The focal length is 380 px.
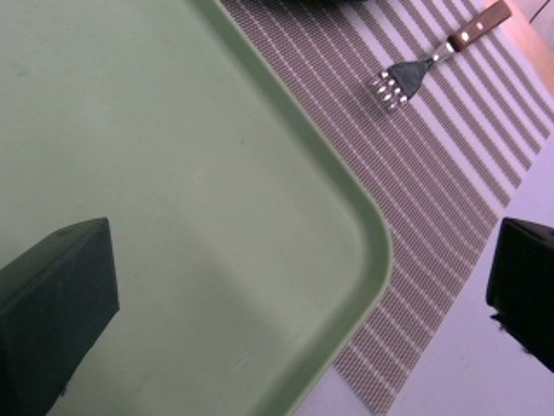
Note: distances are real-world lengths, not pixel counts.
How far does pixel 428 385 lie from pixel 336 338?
0.065m

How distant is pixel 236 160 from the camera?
0.562ft

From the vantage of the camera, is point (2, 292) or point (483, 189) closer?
point (2, 292)

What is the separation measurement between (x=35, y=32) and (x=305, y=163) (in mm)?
128

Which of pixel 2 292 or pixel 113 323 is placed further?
pixel 113 323

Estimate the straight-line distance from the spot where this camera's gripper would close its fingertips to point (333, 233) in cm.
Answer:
7.4

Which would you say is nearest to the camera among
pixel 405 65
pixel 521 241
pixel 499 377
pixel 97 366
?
pixel 521 241

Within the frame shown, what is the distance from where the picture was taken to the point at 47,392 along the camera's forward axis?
0.209 ft

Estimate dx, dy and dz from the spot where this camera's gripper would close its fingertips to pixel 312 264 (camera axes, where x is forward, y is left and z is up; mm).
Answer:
(62, -11, -20)

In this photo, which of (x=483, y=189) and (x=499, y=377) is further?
(x=483, y=189)

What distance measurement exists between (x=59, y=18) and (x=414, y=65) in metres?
0.200

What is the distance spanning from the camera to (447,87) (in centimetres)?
25.7

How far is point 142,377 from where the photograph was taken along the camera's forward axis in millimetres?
134

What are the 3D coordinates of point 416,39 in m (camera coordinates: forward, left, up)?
(0.255, -0.094, 0.114)

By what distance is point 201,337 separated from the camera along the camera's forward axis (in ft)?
0.480

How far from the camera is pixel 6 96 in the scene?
0.450ft

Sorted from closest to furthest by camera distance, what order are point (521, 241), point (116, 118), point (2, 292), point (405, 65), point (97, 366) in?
point (2, 292), point (521, 241), point (97, 366), point (116, 118), point (405, 65)

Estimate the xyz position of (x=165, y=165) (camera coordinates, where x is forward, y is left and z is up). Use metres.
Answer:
(0.157, 0.047, 0.018)

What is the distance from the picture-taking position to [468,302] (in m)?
0.216

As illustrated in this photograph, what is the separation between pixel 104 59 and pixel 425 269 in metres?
0.189

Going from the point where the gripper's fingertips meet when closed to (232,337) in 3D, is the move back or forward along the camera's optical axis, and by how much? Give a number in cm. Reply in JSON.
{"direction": "forward", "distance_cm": 3.9}

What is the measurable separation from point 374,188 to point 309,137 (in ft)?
0.161

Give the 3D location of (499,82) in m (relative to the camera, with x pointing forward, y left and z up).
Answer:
(0.289, -0.169, 0.095)

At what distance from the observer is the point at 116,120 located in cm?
15.3

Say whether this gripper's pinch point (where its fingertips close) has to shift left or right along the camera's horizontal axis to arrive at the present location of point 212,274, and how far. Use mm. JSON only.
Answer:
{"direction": "left", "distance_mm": 32}

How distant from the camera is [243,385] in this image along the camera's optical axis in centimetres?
14.9

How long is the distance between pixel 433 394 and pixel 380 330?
44mm
